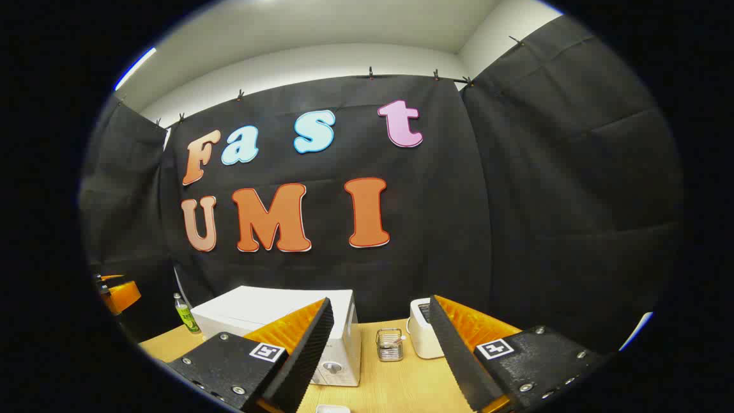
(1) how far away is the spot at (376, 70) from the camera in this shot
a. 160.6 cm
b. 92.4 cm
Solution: b
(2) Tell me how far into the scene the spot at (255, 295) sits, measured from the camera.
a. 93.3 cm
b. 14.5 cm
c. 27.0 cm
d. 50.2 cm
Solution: d
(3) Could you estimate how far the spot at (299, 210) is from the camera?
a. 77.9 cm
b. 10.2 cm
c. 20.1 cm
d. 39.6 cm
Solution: a
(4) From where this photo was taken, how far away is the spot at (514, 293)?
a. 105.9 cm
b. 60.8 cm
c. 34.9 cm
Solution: b
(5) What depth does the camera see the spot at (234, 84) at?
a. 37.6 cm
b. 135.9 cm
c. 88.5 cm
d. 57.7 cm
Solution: c
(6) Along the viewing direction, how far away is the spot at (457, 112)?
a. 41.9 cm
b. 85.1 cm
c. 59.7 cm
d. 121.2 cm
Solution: b
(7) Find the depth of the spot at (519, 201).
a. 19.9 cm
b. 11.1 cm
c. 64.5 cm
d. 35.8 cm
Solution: c
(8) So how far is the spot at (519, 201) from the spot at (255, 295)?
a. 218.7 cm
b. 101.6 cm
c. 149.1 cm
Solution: b
